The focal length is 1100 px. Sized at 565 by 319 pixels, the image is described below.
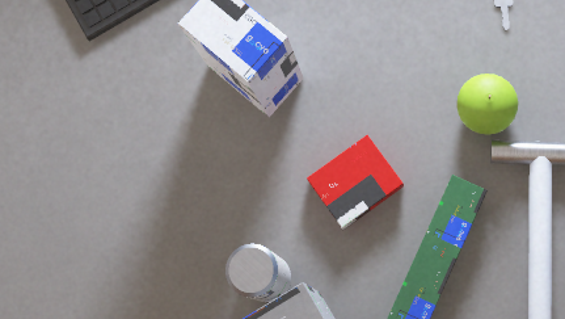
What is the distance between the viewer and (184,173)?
126.5 centimetres

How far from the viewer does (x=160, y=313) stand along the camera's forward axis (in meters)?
1.24

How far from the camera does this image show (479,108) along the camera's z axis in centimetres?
117.9

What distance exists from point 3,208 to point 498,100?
577 mm

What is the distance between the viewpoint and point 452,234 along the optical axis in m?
1.19

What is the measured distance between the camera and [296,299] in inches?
40.47

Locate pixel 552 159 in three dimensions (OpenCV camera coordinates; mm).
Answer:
(297, 0, 1196)

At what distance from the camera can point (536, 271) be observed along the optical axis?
117.8cm

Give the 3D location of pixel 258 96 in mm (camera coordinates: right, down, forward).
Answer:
(-25, -67, 1165)

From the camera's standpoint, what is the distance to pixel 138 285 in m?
1.25

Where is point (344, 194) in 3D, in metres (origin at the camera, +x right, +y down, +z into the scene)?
(0.068, 0.039, 1.214)

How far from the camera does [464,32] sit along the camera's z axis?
1256 mm

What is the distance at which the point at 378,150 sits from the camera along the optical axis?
1218 mm
